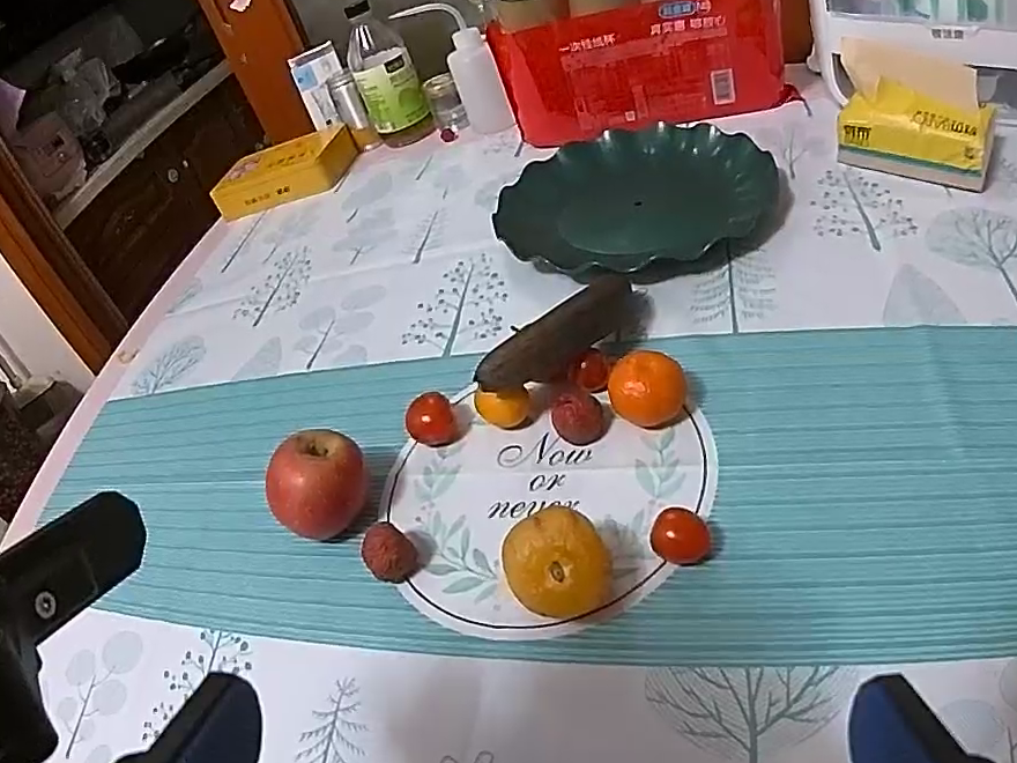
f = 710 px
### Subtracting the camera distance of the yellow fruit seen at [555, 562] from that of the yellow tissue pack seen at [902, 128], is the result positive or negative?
Positive.

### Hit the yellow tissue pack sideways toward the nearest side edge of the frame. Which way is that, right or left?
Right.

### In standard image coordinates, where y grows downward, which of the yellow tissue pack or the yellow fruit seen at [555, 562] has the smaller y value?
The yellow tissue pack.

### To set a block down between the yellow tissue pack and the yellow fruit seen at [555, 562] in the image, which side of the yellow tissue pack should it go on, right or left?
Left.

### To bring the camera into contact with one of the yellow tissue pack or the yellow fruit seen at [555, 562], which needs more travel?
The yellow tissue pack.

